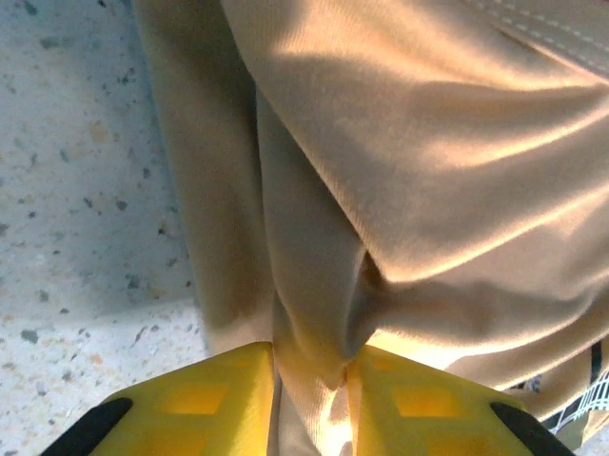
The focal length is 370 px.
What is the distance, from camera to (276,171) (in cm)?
8.2

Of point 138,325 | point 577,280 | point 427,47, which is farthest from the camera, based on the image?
point 577,280

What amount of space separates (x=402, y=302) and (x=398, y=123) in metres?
0.045

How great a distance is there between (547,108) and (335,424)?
0.308 ft

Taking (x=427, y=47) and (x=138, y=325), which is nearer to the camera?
(x=427, y=47)

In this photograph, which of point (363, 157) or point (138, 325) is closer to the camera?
point (363, 157)

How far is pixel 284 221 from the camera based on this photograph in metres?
0.084

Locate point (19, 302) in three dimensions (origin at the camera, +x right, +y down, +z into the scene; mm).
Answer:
(-66, 17, 85)

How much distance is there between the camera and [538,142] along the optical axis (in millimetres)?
86

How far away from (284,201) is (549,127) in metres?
0.063

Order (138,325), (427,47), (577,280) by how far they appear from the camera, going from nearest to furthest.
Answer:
(427,47) → (138,325) → (577,280)

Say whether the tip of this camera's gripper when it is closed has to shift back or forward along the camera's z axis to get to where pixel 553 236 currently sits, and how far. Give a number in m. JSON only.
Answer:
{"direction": "forward", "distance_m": 0.018}

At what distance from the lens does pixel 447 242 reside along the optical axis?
3.44 inches

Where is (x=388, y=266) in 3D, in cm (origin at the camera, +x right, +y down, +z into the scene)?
(1.9, 0.9, 8.5)

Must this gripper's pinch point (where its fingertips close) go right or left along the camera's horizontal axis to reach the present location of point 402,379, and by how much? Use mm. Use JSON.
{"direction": "right", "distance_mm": 18}

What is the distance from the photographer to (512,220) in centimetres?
9.1

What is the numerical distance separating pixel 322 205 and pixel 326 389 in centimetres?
4.6

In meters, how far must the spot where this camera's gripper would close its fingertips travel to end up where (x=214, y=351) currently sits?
0.032

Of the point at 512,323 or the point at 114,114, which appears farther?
the point at 512,323

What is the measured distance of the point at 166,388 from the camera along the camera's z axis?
2.67 inches

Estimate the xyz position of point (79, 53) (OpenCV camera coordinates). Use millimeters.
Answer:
(-43, -33, 69)

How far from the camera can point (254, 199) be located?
9.1 cm

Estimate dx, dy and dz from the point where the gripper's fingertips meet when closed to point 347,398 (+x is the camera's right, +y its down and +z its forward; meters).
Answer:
(0.010, 0.009, 0.001)

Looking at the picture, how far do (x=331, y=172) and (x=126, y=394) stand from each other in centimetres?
5.6

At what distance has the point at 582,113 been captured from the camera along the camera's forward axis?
83mm

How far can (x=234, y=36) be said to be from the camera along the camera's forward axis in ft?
0.230

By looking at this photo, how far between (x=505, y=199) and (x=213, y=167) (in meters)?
0.070
